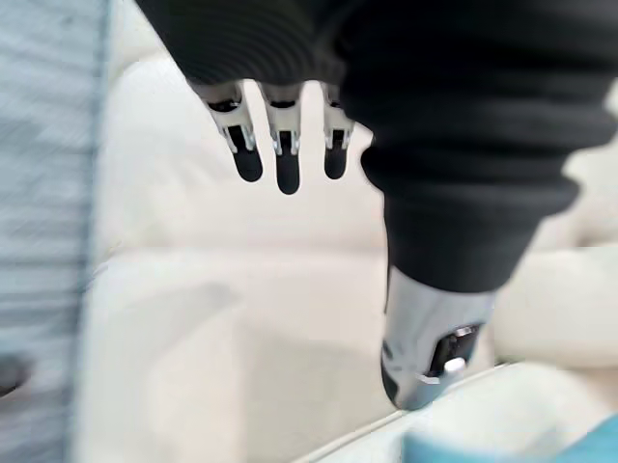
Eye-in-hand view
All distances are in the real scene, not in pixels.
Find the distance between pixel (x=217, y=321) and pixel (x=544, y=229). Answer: 604 millimeters
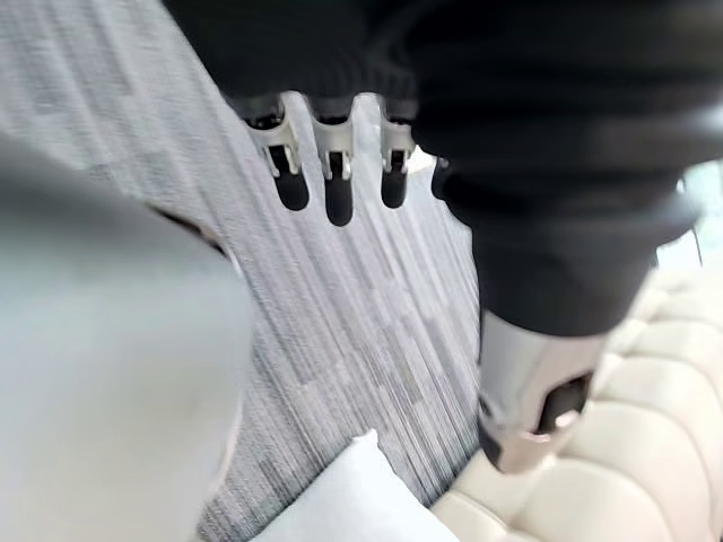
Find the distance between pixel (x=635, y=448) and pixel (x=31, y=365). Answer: 877 millimeters
